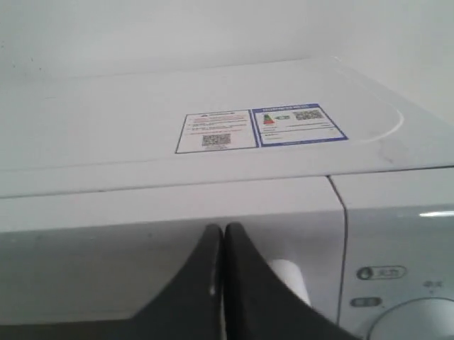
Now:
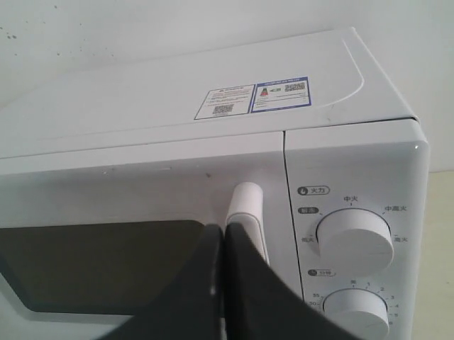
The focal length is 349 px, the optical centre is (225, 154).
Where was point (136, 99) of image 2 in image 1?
[80, 121]
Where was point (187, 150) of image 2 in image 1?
[177, 203]
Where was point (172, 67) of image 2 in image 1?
[126, 85]
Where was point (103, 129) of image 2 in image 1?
[28, 162]
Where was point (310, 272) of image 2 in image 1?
out of view
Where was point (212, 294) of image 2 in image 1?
on the gripper
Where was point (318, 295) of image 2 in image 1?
out of view
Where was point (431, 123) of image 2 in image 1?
hidden
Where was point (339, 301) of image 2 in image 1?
out of view
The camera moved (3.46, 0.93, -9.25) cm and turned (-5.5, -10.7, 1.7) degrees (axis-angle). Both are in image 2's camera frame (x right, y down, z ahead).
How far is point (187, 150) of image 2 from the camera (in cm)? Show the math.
In image 1: (177, 203)
Lens distortion: small
Corrected for the turn = (177, 203) rotated by (5.5, 10.7, -1.7) degrees = (244, 169)
Disparity in x = 244 − 187 = 57 px
Pixels from centre = 244 − 225 = 19 px
Depth = (focal length × move right − pixels from centre × move ahead) / disparity = (349 × 3.46 − 19 × (-9.25)) / 57 = (1207.54 − (-175.75)) / 57 = 1383.29 / 57 = 24.3 cm
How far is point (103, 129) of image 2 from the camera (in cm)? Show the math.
In image 1: (28, 162)
Lens distortion: small
Corrected for the turn = (28, 162) rotated by (5.5, 10.7, -1.7) degrees = (106, 134)
Disparity in y = 134 − 129 = 5 px, too small to triangulate
Estimated depth ≈ 31.4 cm
